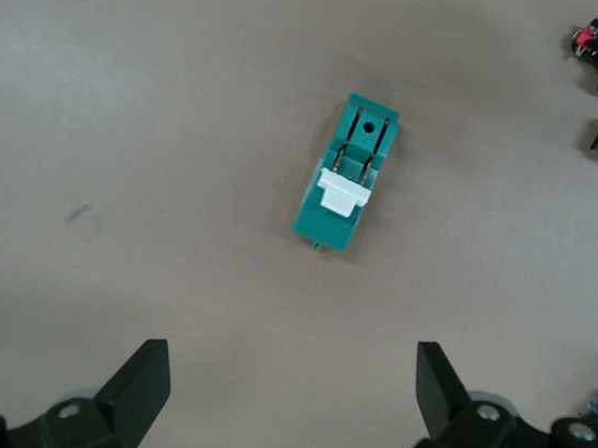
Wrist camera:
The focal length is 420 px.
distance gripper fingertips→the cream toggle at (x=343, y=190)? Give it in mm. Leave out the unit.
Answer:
158
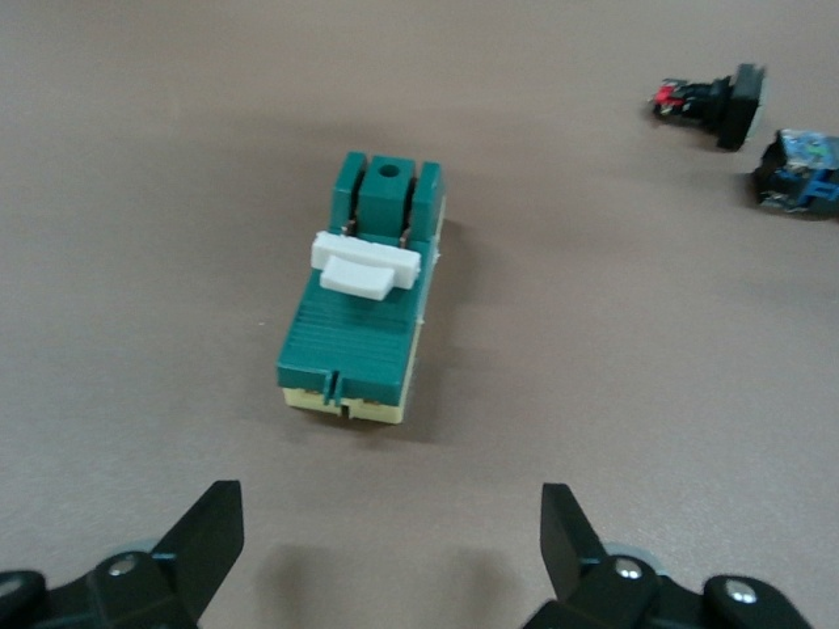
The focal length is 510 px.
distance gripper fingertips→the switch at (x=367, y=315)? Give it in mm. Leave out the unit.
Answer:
67
